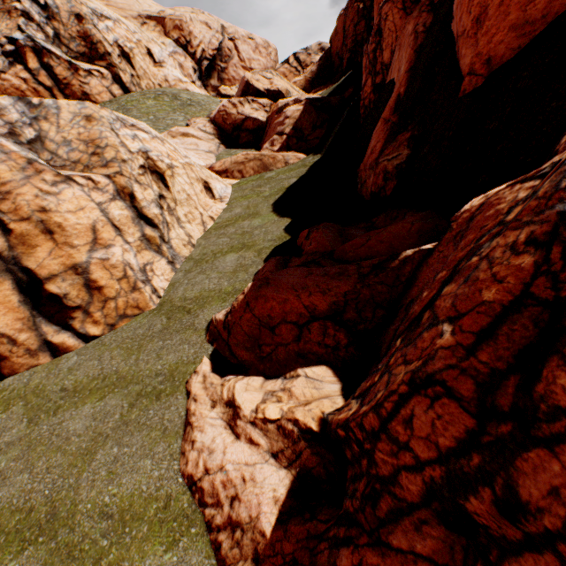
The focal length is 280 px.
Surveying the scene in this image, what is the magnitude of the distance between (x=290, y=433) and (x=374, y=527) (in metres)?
2.16

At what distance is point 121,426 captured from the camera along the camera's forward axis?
676 centimetres

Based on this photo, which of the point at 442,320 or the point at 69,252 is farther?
the point at 69,252

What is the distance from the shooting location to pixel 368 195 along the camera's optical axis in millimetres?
11578

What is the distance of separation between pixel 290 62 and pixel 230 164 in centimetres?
6769

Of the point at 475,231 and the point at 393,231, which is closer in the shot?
the point at 475,231

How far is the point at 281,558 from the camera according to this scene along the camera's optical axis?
388 cm

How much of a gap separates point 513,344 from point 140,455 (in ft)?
23.0

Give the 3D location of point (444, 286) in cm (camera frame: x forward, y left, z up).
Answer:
(392, -223, -6)

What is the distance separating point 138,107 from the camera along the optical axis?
125 feet

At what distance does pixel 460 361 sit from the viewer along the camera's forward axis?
9.29 feet

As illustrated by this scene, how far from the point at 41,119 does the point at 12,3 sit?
46.6 m

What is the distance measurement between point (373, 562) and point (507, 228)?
396cm

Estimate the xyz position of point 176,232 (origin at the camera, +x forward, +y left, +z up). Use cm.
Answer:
(1283, 483, 231)

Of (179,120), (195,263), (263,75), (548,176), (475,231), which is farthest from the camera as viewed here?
(179,120)

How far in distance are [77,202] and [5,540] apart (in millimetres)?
9086

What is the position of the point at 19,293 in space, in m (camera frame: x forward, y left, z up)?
(8.93, 8.30, -0.32)

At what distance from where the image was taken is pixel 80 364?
8.81 metres

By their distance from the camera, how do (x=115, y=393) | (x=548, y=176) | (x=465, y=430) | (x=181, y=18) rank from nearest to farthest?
(x=465, y=430), (x=548, y=176), (x=115, y=393), (x=181, y=18)

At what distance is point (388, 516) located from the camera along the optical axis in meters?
3.04

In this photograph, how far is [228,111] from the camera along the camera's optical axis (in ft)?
93.6

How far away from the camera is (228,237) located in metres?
13.3

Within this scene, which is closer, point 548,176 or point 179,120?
point 548,176
